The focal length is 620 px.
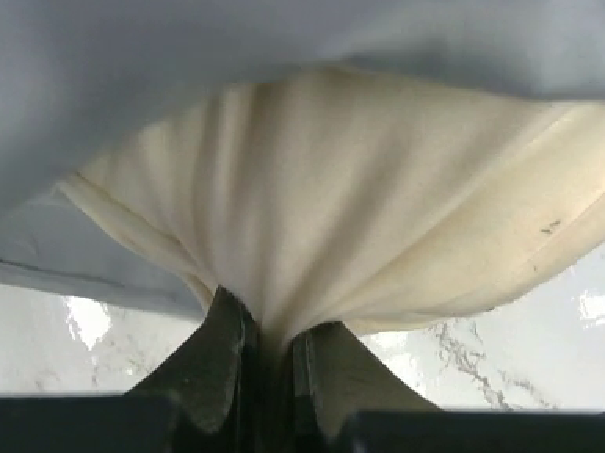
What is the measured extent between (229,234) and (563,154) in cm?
6.3

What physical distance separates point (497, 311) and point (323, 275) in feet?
0.678

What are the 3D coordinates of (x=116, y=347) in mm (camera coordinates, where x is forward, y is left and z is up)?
(257, 78, -51)

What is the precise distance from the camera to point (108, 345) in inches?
10.09

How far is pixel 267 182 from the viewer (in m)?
0.109

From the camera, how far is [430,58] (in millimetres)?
109

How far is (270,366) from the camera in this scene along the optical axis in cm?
9.1

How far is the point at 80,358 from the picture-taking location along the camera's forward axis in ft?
0.834

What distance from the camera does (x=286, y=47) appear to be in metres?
0.109

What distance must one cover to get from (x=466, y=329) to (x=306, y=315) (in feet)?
0.649

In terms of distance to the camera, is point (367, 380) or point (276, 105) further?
point (276, 105)

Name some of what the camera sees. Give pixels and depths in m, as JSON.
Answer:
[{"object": "pillow", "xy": [402, 193], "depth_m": 0.107}]

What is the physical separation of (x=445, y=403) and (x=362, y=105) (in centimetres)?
21.6

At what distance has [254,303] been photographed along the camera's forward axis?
0.370 feet

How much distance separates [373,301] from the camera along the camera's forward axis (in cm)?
11.0

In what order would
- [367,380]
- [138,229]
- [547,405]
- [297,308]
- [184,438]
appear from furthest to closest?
[547,405], [138,229], [297,308], [367,380], [184,438]

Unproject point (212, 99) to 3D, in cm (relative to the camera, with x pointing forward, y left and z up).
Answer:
(11.4, 1.7, 2.4)

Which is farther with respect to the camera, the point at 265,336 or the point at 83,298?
the point at 83,298
